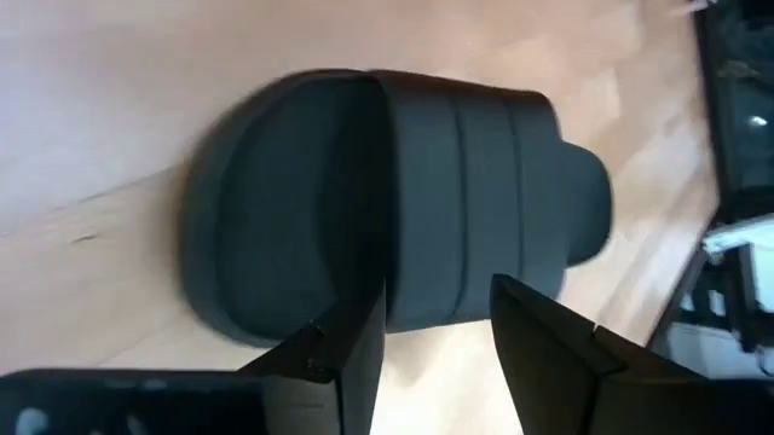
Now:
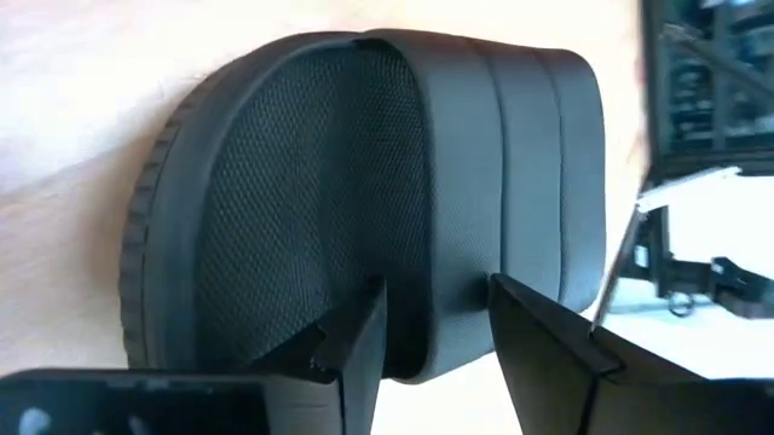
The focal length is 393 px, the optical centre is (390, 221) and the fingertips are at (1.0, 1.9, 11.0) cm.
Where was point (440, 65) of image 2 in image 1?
[409, 104]
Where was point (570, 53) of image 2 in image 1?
[538, 95]
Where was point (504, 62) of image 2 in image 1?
[470, 102]
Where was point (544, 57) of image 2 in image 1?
[509, 99]
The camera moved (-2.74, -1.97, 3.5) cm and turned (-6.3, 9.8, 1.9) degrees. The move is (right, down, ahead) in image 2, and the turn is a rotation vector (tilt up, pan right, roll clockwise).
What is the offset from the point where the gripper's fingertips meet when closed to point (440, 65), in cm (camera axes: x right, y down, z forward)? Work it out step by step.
Same point in image 1: (409, 104)
Lens distortion: small
Without the rotation = (409, 104) rotated by (6.3, -9.8, -1.9) degrees = (336, 55)
Parallax in x = 336 - 440 = -104 px
Pixels from centre = 336 - 390 = -54 px
Depth = (focal length * move right - pixels from centre * move ahead) / parallax = (393 * (-2.74) - (-54) * 3.5) / (-104) = (-1076.82 - (-189)) / (-104) = -887.82 / (-104) = 8.5 cm
Right of the camera = (x - centre x) * depth / focal length = (440 - 390) * 8.5 / 393 = 1.1 cm
Down from the camera = (y - centre y) * depth / focal length = (65 - 221) * 8.5 / 393 = -3.4 cm
From the fingertips = (right, down, depth) - fingertips = (1.1, -3.4, 8.5) - (1.0, 1.9, 11.0) = (0.1, -5.3, -2.5) cm
Would the fingertips close on that exact spot? no
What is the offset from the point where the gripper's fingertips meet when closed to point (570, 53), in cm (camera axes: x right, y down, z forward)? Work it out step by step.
Same point in image 1: (538, 95)
Lens distortion: small
Without the rotation = (538, 95) rotated by (6.3, -9.8, -1.9) degrees = (465, 49)
Parallax in x = 465 - 570 = -105 px
Pixels from centre = 465 - 390 = 75 px
Depth = (focal length * move right - pixels from centre * move ahead) / parallax = (393 * (-2.74) - 75 * 3.5) / (-105) = (-1076.82 - 262.5) / (-105) = -1339.32 / (-105) = 12.8 cm
Right of the camera = (x - centre x) * depth / focal length = (570 - 390) * 12.8 / 393 = 5.9 cm
Down from the camera = (y - centre y) * depth / focal length = (53 - 221) * 12.8 / 393 = -5.5 cm
From the fingertips = (right, down, depth) - fingertips = (5.9, -5.5, 12.8) - (1.0, 1.9, 11.0) = (4.9, -7.4, 1.8) cm
Would the fingertips close on that exact spot? no
